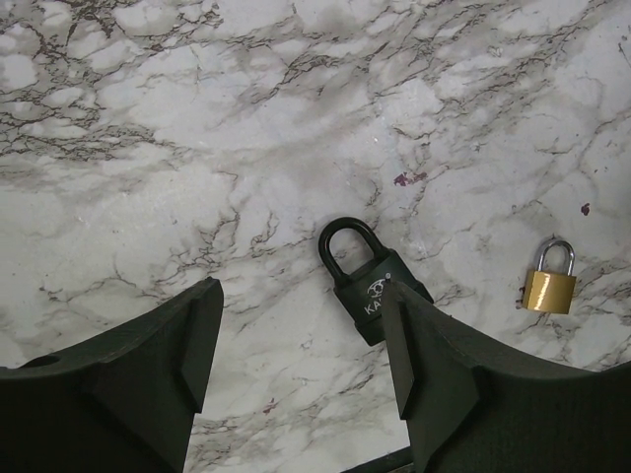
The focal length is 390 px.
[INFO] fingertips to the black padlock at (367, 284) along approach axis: 0.07 m.
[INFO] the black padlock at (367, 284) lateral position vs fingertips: 0.04 m to the right.
